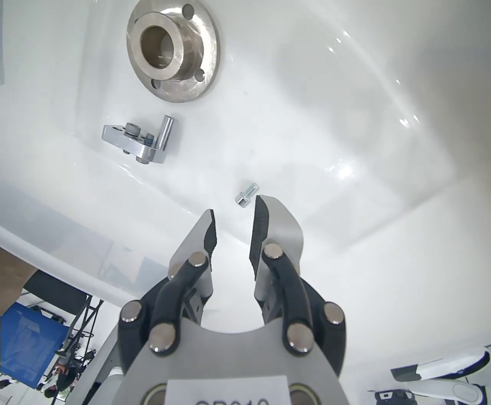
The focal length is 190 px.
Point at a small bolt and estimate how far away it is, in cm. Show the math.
Location: (246, 194)
Endpoints: (238, 204), (258, 185)
Span in the image = √((258 - 238)² + (204 - 185)²) = 28 px
Physical span ≈ 2.5 cm
Distance = focal length · physical span / span in the image = 190 · 2.5 / 28 = 17.0 cm
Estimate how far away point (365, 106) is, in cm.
11.3
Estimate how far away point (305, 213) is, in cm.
17.2
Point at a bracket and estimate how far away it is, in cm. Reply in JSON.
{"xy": [140, 142], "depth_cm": 13.3}
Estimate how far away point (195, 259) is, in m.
0.086
